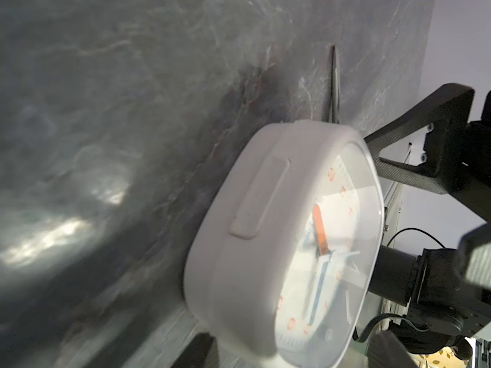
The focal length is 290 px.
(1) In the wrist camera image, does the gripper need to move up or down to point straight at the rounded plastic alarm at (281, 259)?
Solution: up
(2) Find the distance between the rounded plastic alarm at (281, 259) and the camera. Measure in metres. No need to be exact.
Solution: 0.09 m
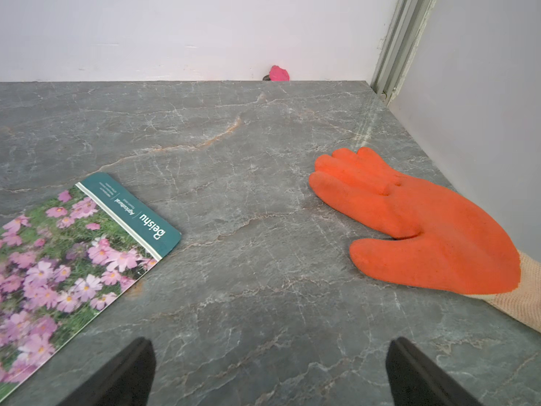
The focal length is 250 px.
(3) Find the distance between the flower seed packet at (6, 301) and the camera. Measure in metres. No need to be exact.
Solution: 0.15 m
